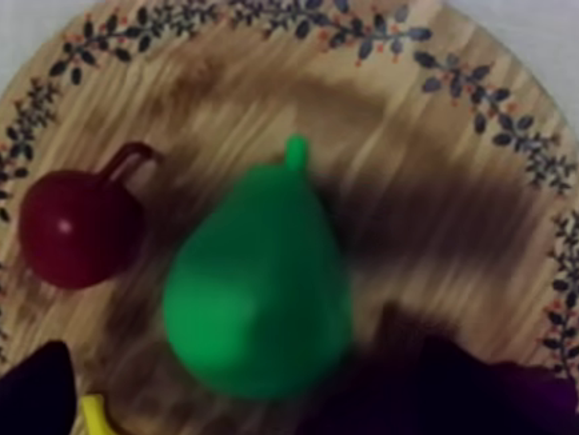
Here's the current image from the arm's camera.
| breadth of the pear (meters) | 0.066 |
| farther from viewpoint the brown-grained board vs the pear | brown-grained board |
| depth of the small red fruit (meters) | 0.190 |
